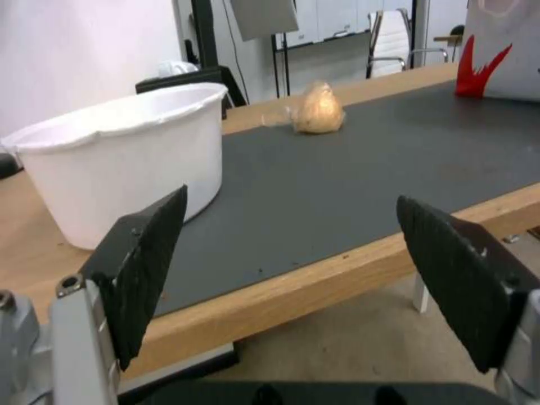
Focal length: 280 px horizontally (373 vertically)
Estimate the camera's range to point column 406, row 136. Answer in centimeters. Approximately 41.2 centimeters
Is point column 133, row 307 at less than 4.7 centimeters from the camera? No
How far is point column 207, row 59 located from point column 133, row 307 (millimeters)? Approximately 900 millimeters
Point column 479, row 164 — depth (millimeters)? Approximately 316 millimeters
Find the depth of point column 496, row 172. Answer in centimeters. Approximately 29.5 centimeters
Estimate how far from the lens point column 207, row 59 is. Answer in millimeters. Approximately 887 millimeters
